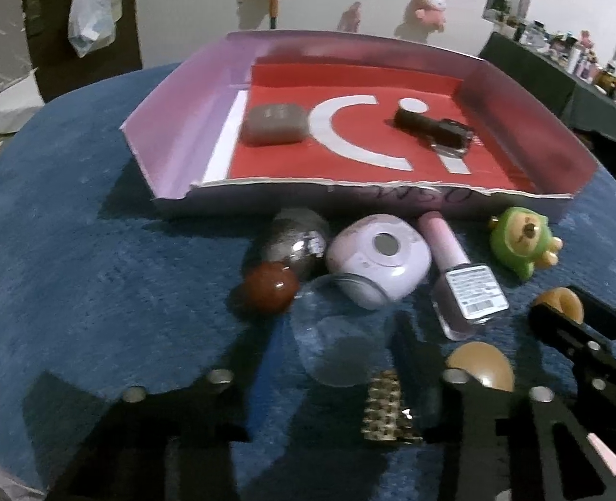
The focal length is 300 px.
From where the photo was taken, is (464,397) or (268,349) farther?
(268,349)

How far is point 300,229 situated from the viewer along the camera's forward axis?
0.470 feet

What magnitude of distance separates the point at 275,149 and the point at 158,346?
0.537 ft

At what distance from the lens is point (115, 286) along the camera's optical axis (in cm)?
14.5

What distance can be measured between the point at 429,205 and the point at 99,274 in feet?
0.670

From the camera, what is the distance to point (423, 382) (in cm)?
7.3

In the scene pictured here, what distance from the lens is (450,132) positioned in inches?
8.70

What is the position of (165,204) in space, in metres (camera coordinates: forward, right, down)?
(0.155, -0.082, -0.026)

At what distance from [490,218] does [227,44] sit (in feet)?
1.021

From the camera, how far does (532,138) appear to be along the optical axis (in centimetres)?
21.3

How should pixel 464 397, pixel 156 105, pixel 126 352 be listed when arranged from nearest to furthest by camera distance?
pixel 464 397 → pixel 126 352 → pixel 156 105

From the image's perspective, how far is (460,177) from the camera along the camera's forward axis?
0.697 ft

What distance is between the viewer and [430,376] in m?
0.075

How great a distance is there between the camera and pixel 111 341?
0.127 m

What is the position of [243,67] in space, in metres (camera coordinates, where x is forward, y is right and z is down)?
(0.288, -0.079, -0.207)

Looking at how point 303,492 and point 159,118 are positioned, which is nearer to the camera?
point 303,492

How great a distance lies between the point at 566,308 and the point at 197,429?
19.4 centimetres

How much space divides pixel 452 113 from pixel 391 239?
23.7 cm

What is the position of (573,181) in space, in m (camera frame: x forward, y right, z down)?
(0.166, 0.216, -0.056)

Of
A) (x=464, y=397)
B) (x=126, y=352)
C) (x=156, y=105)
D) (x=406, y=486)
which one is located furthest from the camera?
(x=156, y=105)

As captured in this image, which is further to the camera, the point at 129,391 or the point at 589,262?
the point at 589,262

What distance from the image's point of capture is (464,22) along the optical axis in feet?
3.441

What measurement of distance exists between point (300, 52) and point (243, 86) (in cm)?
7.5
